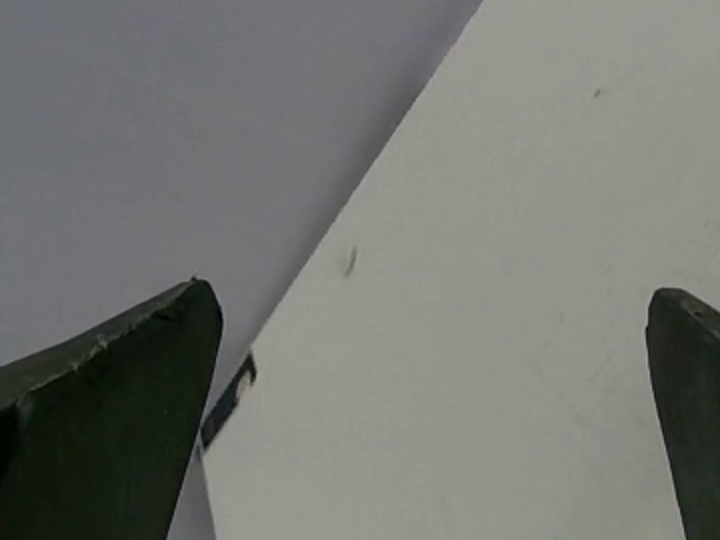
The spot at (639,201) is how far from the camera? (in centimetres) 42.2 cm
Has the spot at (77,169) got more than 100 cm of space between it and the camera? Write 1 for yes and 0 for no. 0
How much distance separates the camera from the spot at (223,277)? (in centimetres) 71.3 cm
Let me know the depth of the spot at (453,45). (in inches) 24.6 in
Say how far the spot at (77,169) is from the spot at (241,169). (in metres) 0.121 m
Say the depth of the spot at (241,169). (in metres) 0.648 m
